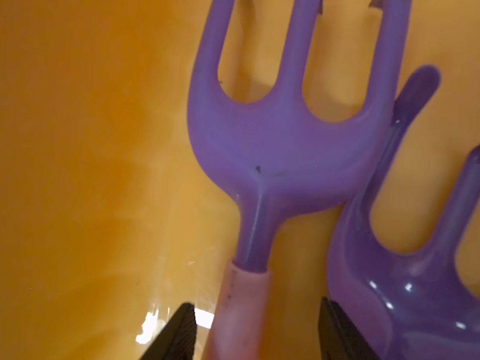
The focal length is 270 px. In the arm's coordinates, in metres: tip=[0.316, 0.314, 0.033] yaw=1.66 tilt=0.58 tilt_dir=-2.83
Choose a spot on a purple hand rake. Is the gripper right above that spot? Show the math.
Purple hand rake: at (285, 142)
Going straight down, the gripper lands at: (265, 317)
Error right in the picture ≈ 0.007 m
Error up in the picture ≈ 0.058 m
Picture right, in the arm's axes = (cos(yaw), sin(yaw)) = (cos(1.66), sin(1.66)) = (-0.089, 0.996)
Picture up, in the arm's axes = (-sin(yaw), cos(yaw)) = (-0.996, -0.089)
Move = error right × picture right + error up × picture up = 0.007 × (-0.089, 0.996) + 0.058 × (-0.996, -0.089) = (-0.058, 0.002) m
New position = tip + move = (0.316, 0.314) + (-0.058, 0.002) = (0.258, 0.316) m
Length of the move = √((-0.058)² + 0.002²) = 0.058 m
Lined up (within 0.02 m)? 0.058 ≥ 0.02, so no
